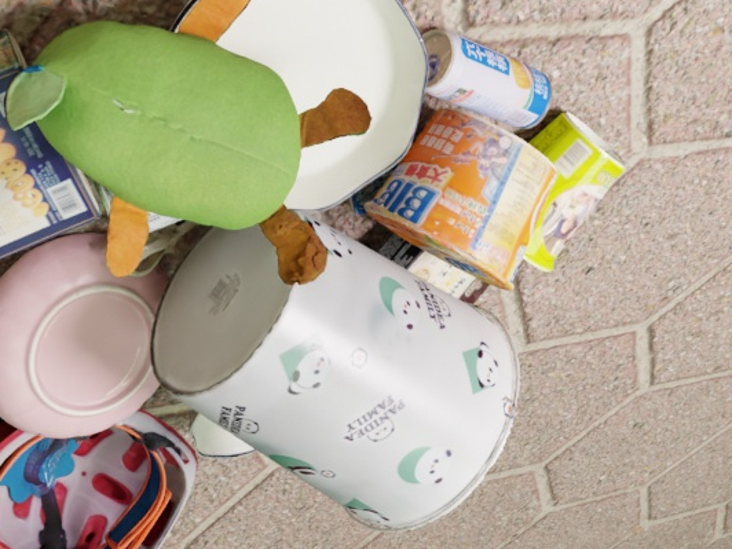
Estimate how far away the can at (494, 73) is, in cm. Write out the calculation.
Opposite edges: (427, 59), (548, 108)
Real span ≈ 11.0 cm
Span in pixels = sqrt((548 - 427)^2 + (108 - 59)^2) = 131 px
Focal length ≈ 1260 px
Distance from the camera = focal length * real span / span in pixels = 1260 * 11.0 / 131 = 105.8 cm
